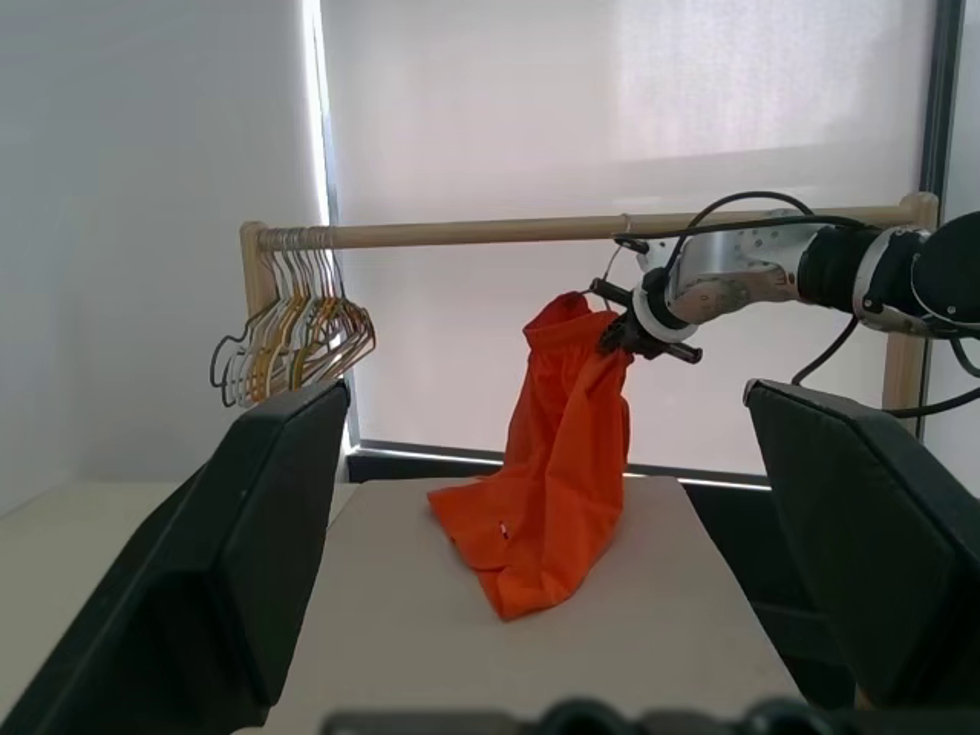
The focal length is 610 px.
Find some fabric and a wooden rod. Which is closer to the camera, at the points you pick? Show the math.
Fabric: at (532, 527), depth ≈ 59.3 cm
Wooden rod: at (559, 228), depth ≈ 67.9 cm
Compare the depths: 59.3 < 67.9
Closer: fabric
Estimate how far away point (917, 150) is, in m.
1.251
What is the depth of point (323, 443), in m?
0.092
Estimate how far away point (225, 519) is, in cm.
6.4
